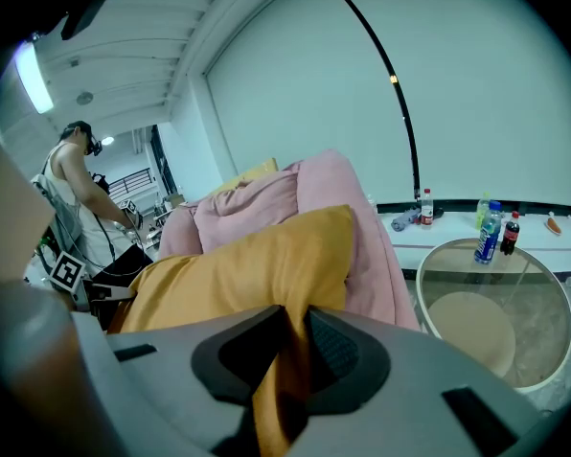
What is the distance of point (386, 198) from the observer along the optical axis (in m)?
0.865

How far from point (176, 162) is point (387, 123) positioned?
342.3 cm

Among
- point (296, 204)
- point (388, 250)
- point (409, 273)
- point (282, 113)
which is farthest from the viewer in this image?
point (282, 113)

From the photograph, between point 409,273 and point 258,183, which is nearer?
point 258,183

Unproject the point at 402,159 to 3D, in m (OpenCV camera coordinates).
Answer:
(0.725, -0.440, 0.696)

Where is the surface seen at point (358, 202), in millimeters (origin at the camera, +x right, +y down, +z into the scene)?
(130, -47, 237)

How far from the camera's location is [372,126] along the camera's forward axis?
2.367 feet

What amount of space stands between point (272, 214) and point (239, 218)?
0.098m

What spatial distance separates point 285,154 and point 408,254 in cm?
122.4

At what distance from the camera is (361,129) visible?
77.1cm

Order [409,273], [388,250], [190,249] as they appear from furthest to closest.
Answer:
[409,273]
[190,249]
[388,250]

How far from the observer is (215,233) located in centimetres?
42.2

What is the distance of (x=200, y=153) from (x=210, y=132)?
1.161 ft

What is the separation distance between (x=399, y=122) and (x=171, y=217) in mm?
1262

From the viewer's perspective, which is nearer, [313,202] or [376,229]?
[376,229]

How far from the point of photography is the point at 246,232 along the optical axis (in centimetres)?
39.0

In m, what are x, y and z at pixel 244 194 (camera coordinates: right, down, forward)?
(-0.116, -0.096, 0.400)

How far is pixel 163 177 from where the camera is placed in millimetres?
4393

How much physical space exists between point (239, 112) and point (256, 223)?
1.573 meters

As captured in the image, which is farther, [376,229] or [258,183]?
[258,183]

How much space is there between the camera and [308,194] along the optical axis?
1.087 ft

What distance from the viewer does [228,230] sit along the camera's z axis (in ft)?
1.338

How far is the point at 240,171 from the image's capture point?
66.63 inches
